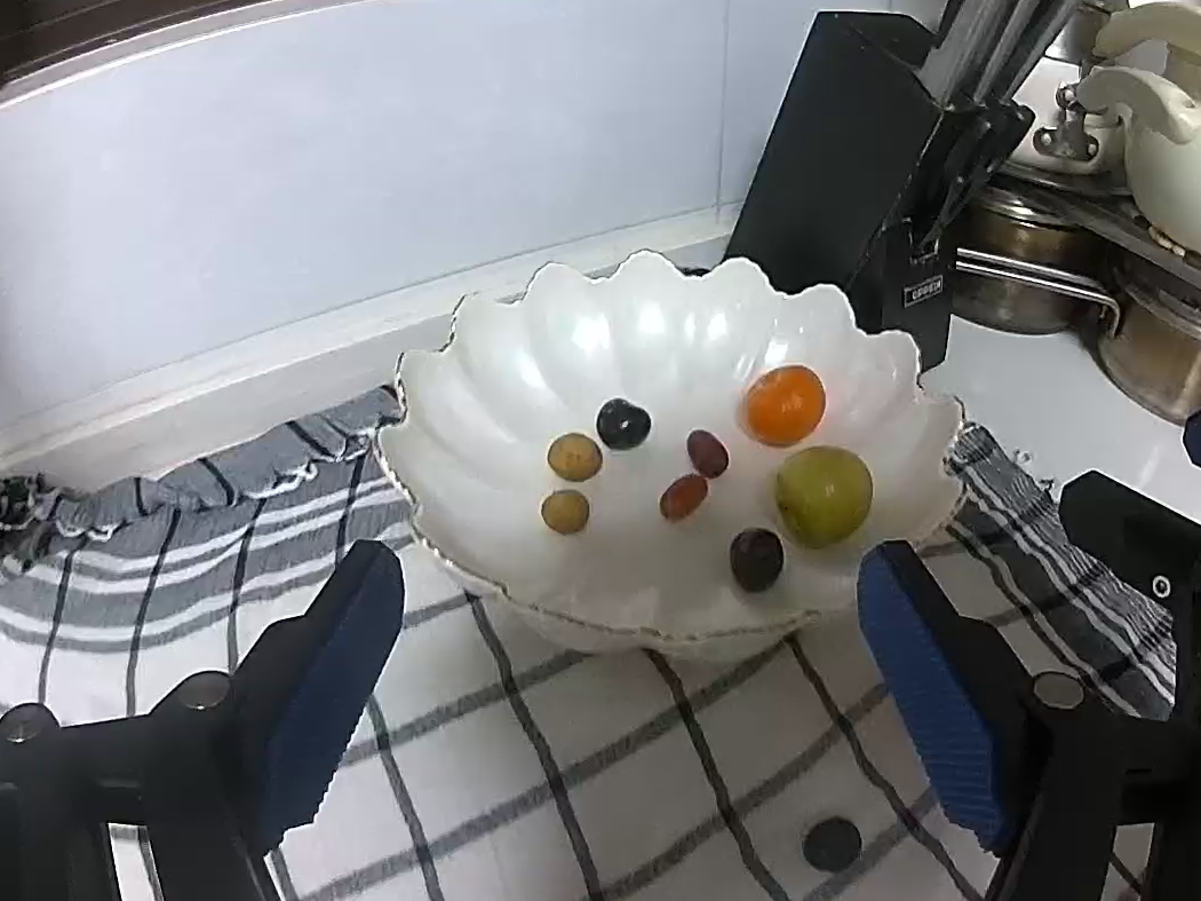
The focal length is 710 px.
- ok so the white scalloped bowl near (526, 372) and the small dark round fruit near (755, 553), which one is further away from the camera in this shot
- The white scalloped bowl, it's more distant.
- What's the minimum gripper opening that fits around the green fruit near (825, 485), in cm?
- Something like 4.7 cm.
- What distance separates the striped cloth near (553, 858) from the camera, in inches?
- That's 8.5 in.
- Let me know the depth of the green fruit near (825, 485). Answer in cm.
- Approximately 31.2 cm.
